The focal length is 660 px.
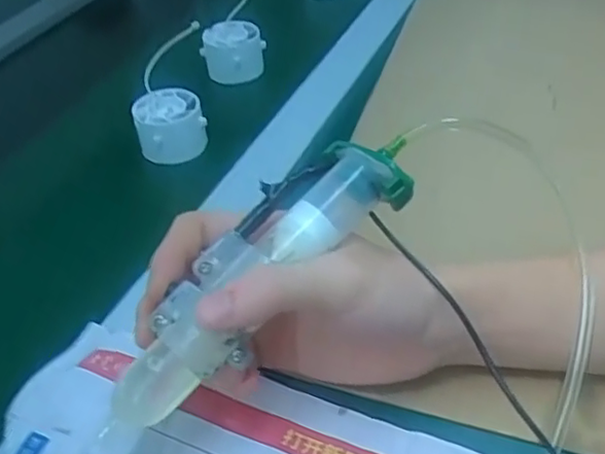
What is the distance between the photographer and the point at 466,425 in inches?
12.56

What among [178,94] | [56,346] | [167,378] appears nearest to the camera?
[167,378]

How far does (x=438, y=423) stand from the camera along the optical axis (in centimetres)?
32.0

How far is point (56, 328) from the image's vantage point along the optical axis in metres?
1.53

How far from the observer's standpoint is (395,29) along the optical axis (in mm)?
741

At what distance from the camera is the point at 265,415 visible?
32.5 cm

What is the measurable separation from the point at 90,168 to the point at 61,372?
4.278 feet

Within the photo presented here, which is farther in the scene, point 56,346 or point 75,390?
point 56,346

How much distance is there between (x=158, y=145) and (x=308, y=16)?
1.046ft

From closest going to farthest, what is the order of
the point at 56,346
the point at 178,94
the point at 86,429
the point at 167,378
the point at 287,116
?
the point at 167,378 → the point at 86,429 → the point at 178,94 → the point at 287,116 → the point at 56,346

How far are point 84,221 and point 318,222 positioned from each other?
4.484 feet

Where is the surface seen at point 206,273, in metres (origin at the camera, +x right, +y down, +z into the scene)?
(-0.041, 0.020, 0.279)

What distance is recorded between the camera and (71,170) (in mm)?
1555

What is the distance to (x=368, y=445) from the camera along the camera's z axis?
31.3cm

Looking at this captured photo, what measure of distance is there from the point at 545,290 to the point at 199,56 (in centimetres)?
38.7

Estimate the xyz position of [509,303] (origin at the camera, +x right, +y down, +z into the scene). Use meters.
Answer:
(0.098, 0.036, 0.308)

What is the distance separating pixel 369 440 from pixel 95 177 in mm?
1362

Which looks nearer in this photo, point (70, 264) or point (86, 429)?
point (86, 429)

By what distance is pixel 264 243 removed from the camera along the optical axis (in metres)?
0.29

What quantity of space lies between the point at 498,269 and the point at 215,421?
15.6cm

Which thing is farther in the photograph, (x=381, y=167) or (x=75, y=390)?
(x=75, y=390)

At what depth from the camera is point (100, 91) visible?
1562 mm

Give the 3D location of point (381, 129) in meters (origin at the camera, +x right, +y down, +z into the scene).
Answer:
(0.102, -0.127, 0.848)
